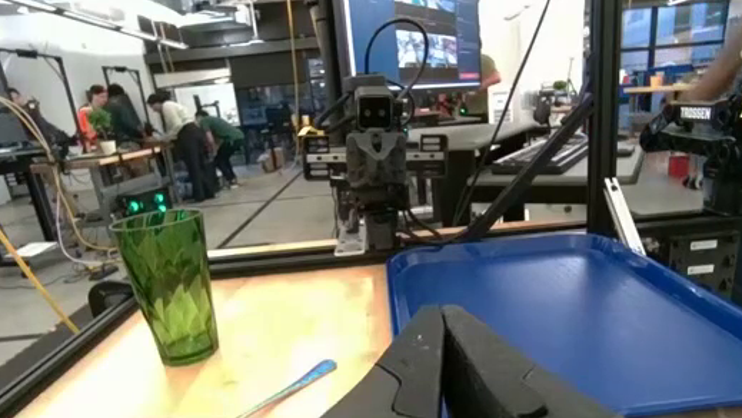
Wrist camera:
Q1. Quick one: is the cup located at (160,241) leftward of the tool tip? True or false?
A1. true

Q2. If the gripper moves 200 mm in the direction it points, is it still short of the cup located at (160,241), or not? True or false?
A2. true

